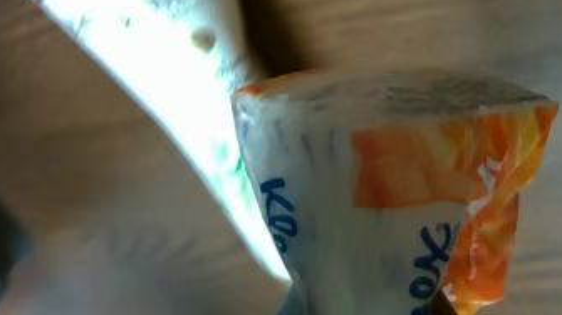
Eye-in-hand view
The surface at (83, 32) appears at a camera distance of 0.179 m.
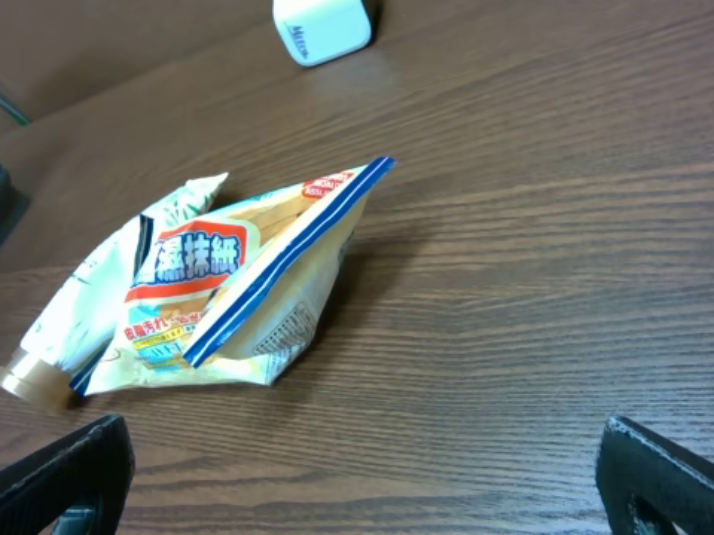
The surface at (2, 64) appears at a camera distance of 0.821 m.
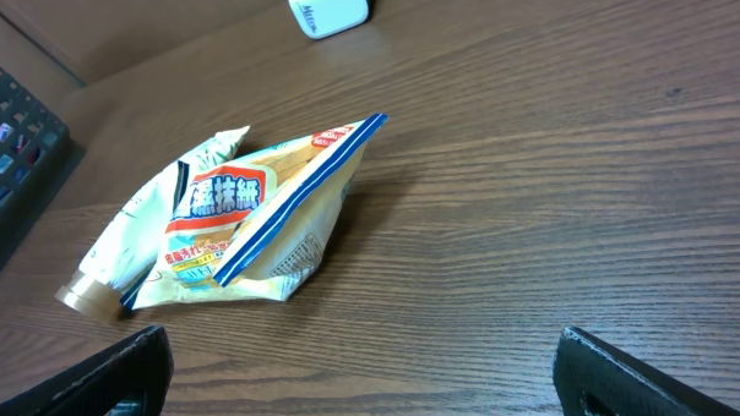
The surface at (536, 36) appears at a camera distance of 0.318 m.
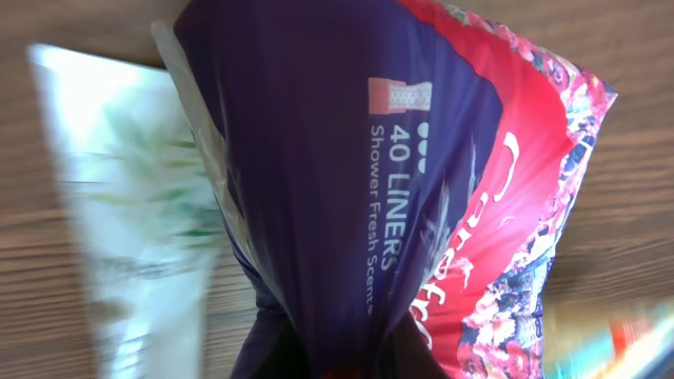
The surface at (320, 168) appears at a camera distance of 0.068 m.
